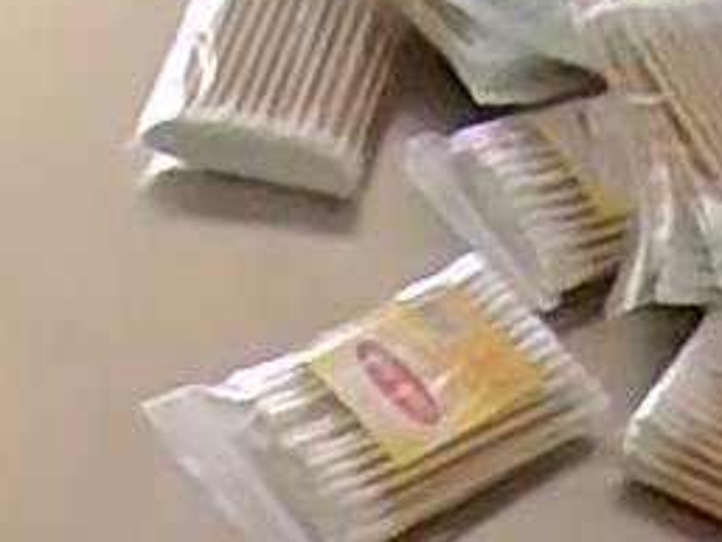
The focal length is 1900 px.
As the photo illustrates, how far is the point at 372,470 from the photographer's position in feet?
1.422

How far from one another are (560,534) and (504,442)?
3.2 centimetres

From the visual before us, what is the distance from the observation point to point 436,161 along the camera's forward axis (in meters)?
0.516

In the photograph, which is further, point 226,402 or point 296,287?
point 296,287

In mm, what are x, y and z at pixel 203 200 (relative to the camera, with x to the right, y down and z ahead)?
(-43, -19, 529)

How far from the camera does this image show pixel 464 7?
0.512 meters

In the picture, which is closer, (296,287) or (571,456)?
(571,456)

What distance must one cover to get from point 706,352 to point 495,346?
5.2 cm

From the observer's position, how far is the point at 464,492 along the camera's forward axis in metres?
0.441

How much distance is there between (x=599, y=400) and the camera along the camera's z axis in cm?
45.5

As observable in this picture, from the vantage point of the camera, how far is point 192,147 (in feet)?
1.684

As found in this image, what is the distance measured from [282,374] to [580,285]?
0.287 ft

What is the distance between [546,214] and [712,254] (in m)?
0.064

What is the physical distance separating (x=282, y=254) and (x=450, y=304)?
7.9cm

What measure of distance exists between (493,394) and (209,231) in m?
0.120

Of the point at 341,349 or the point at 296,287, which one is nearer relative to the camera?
the point at 341,349

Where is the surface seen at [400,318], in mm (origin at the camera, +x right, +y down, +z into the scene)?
(10, 12, 465)

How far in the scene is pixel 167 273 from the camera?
55.2 centimetres

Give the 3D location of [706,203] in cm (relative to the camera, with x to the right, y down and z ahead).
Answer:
(8.2, -1.6, 44.8)

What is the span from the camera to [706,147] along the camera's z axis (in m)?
0.457

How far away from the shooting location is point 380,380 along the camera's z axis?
448mm
